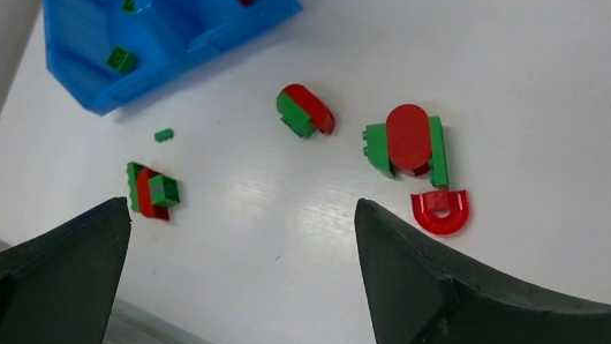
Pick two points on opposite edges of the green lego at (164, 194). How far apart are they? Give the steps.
True span ~ 4.1 cm
Edges: (161, 174), (166, 208)
Span in pixels = sqrt((166 - 161)**2 + (208 - 174)**2) = 34 px
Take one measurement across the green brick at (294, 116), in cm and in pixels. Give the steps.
True span ~ 5.1 cm
Edges: (277, 101), (312, 133)
Span in pixels = sqrt((312 - 277)**2 + (133 - 101)**2) = 47 px
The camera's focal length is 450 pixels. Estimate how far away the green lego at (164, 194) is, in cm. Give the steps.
Depth = focal length * true span / span in pixels = 450 * 4.1 / 34 = 54.3 cm
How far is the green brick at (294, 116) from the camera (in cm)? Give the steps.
Depth = focal length * true span / span in pixels = 450 * 5.1 / 47 = 48.8 cm
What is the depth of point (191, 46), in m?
0.530
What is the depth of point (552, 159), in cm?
38.6
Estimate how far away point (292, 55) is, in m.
0.530
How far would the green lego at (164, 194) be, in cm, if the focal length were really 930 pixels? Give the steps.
Depth = focal length * true span / span in pixels = 930 * 4.1 / 34 = 112.1 cm
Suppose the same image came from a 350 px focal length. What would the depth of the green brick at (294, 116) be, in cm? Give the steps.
Depth = focal length * true span / span in pixels = 350 * 5.1 / 47 = 38.0 cm
